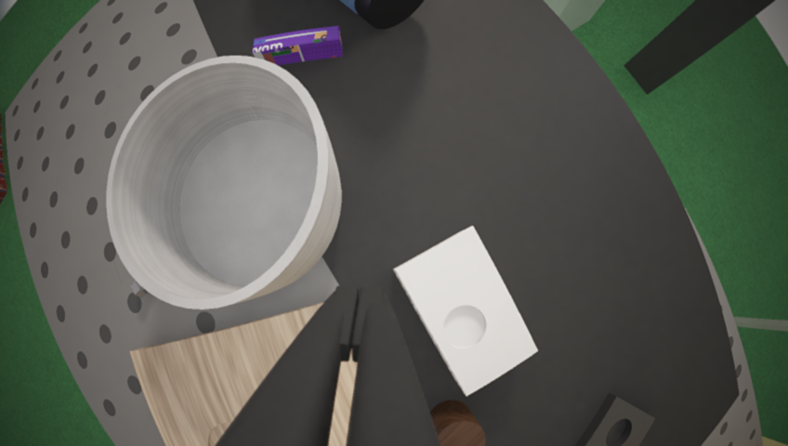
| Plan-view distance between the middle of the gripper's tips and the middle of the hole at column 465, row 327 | 5.8 cm |
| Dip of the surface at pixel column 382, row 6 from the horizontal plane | 90 deg |
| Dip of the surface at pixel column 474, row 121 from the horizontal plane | 0 deg |
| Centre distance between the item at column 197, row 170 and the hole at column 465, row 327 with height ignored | 15.5 cm |
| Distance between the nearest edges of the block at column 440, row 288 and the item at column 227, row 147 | 4.1 cm |
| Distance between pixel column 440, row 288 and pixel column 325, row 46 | 18.1 cm |
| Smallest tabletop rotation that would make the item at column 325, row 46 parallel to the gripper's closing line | 7 deg |
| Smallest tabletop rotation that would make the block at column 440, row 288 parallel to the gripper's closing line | 60 deg |
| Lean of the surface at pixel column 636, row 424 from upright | 89 deg |
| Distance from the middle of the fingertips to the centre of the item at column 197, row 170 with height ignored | 9.8 cm |
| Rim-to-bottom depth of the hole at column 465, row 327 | 0.4 cm |
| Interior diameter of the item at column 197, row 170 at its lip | 12.2 cm |
